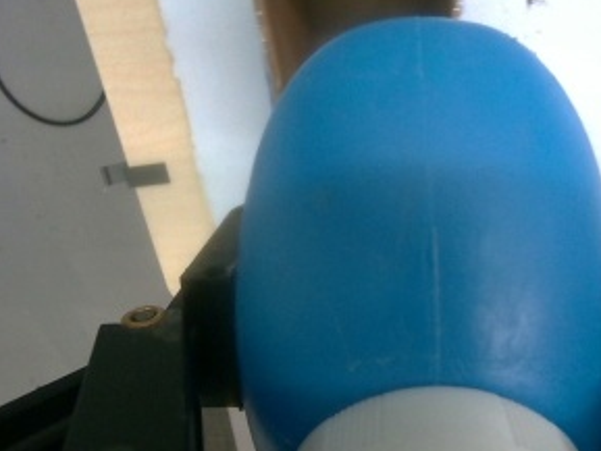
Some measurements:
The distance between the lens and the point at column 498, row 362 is 2 inches.
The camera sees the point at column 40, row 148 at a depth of 49 inches.
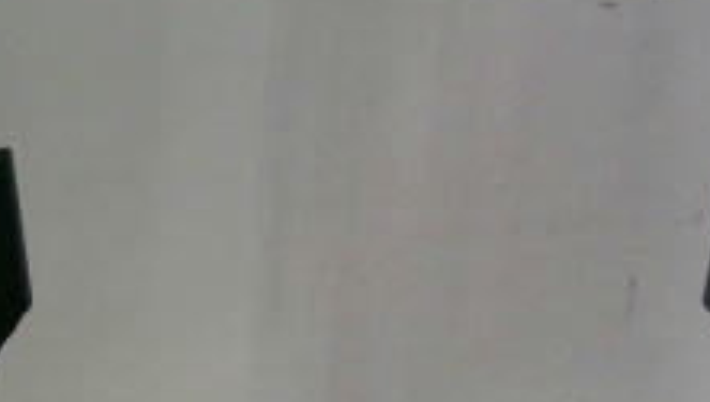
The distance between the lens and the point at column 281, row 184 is 8 inches.
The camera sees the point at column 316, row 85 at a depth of 8 inches.
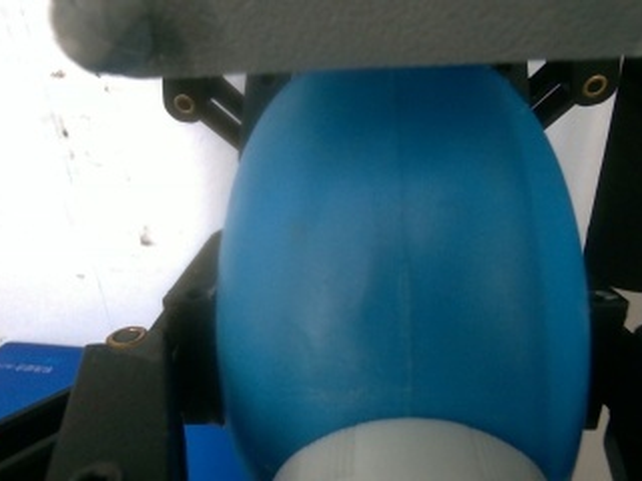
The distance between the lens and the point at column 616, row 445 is 3 inches.
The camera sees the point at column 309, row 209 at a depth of 3 inches.
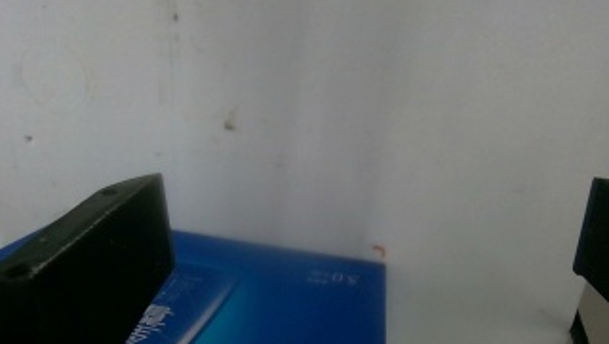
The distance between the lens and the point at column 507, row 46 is 9 inches.
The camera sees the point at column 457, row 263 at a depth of 11 inches.
